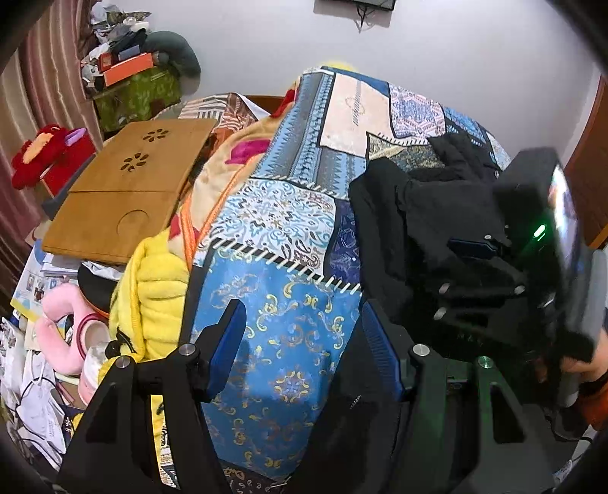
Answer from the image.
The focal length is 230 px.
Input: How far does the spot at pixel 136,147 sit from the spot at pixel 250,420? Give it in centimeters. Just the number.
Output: 63.8
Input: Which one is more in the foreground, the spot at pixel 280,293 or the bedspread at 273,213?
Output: spot at pixel 280,293
